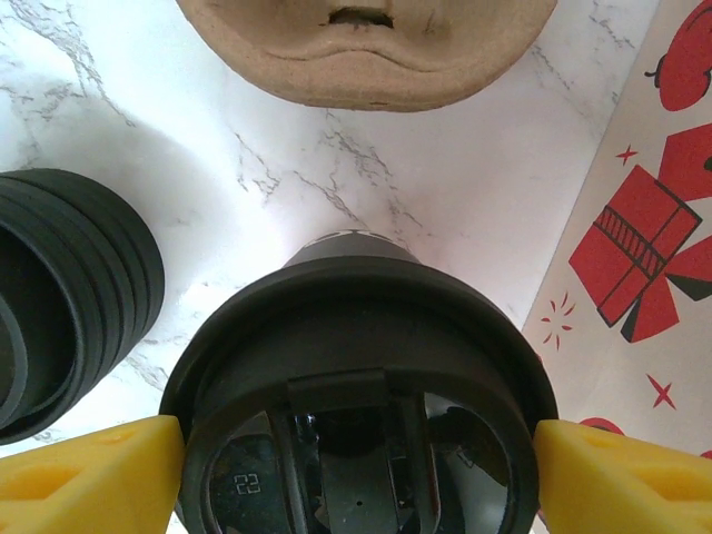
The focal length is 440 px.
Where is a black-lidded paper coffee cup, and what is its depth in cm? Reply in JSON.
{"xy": [357, 394], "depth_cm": 7.1}
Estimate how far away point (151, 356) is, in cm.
20.8
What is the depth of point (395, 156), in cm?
18.4
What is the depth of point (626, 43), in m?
0.17
